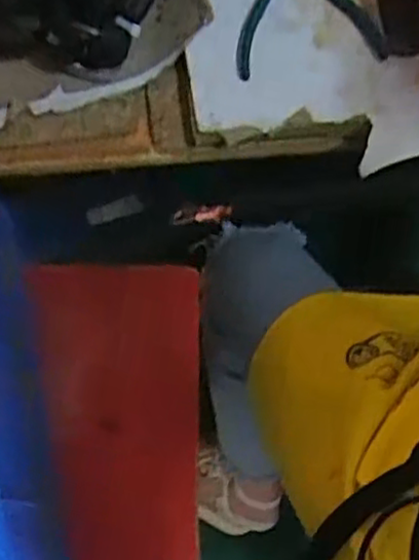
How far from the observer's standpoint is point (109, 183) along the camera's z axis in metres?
0.676

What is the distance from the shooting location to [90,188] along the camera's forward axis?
67.8 centimetres

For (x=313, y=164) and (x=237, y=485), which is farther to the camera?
(x=237, y=485)

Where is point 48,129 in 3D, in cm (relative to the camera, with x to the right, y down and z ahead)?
(-13.9, -12.6, 65.5)

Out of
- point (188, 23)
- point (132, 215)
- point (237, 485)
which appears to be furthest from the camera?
point (237, 485)

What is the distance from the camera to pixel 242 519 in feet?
3.278

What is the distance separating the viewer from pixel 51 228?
0.710m

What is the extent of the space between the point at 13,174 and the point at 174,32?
0.185 metres

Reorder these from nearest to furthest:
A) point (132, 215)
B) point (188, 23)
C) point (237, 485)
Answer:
point (188, 23), point (132, 215), point (237, 485)

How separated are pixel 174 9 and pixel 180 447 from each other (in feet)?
1.253

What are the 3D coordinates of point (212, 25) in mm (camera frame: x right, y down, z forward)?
(4, -203, 624)

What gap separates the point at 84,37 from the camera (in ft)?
2.050

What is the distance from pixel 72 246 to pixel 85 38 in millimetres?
189

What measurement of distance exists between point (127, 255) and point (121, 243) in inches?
0.70

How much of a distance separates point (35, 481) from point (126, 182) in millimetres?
289

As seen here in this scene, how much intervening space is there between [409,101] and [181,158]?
20.8cm

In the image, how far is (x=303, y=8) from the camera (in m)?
0.681

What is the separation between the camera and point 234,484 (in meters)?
0.957

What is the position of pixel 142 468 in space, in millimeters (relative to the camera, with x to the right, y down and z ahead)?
(-58, 160, 586)

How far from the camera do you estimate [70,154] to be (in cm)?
65.1

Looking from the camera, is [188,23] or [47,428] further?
[188,23]

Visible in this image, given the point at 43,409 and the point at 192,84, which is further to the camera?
the point at 192,84

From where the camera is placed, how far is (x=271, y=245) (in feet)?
2.343
